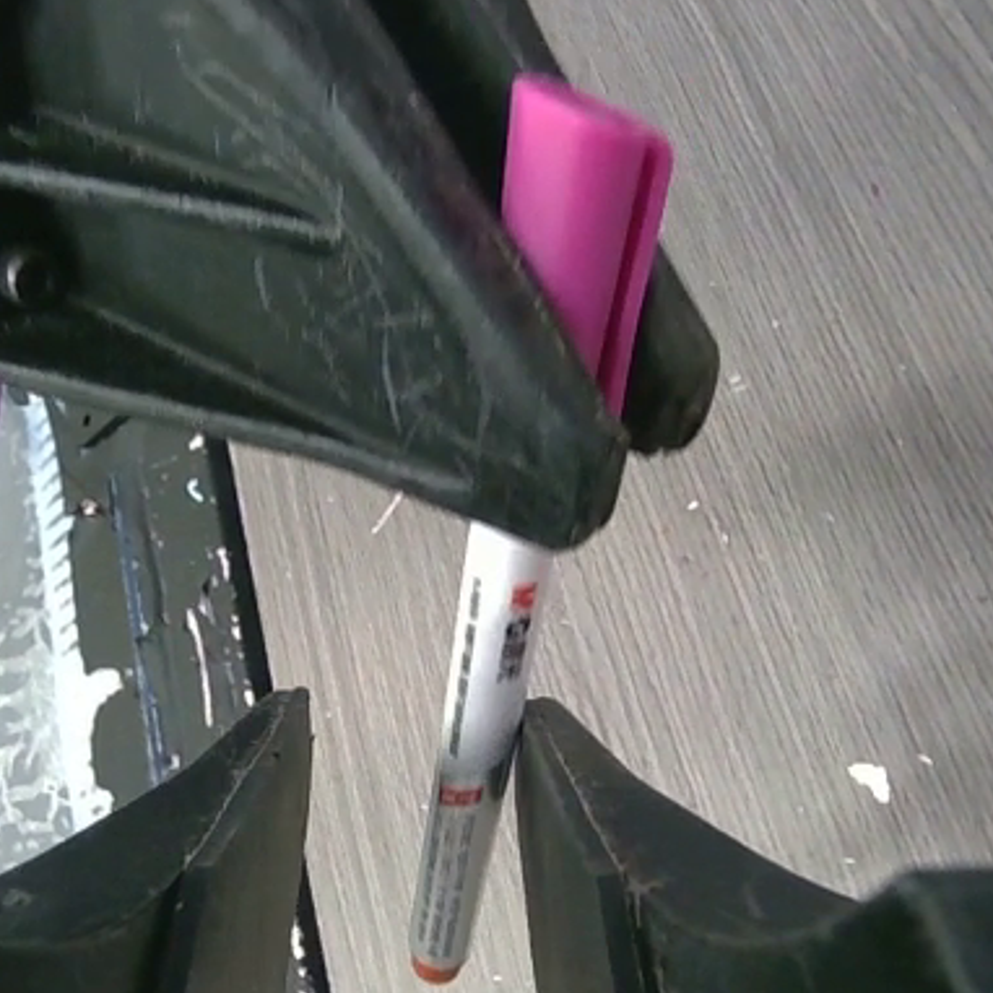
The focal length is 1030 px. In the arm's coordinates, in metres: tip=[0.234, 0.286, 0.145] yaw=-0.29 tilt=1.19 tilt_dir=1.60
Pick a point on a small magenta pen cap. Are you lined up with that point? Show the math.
Small magenta pen cap: at (586, 167)
Going straight down, the gripper lands at: (756, 754)
Offset right in the image ≈ 0.057 m (measured in the arm's xy plane; from this camera angle, the point appears left of the landing spot)
Offset up in the image ≈ 0.041 m
Image right, in the arm's axes = (cos(yaw), sin(yaw)) = (cos(-0.29), sin(-0.29)) = (0.958, -0.286)
Image up, in the arm's axes = (-sin(yaw), cos(yaw)) = (0.286, 0.958)
Move = offset right × image right + offset up × image up = 0.057 × (0.958, -0.286) + 0.041 × (0.286, 0.958) = (0.066, 0.023) m
New position = tip + move = (0.234, 0.286) + (0.066, 0.023) = (0.300, 0.309) m
Length of the move = √(0.066² + 0.023²) = 0.070 m
Lined up (within 0.02 m)? 0.070 ≥ 0.02, so no
